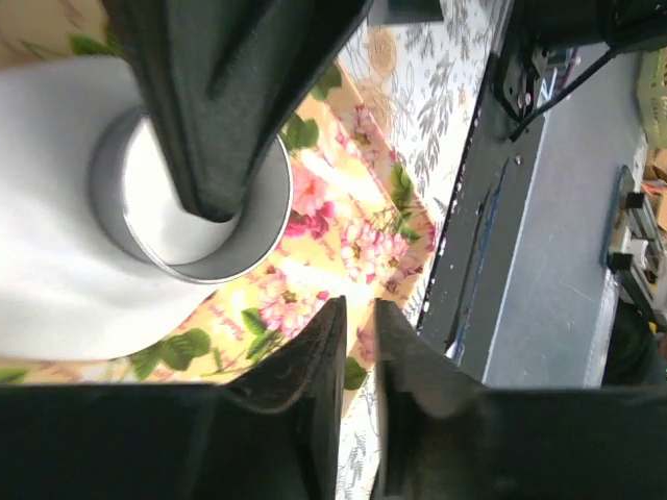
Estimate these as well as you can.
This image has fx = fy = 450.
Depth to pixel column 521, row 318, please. 0.461m
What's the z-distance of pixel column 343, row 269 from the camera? 0.269m
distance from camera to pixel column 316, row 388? 0.076m
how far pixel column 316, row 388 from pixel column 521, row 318 0.438m
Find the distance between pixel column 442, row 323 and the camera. 0.357m
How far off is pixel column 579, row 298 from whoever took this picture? 0.595m
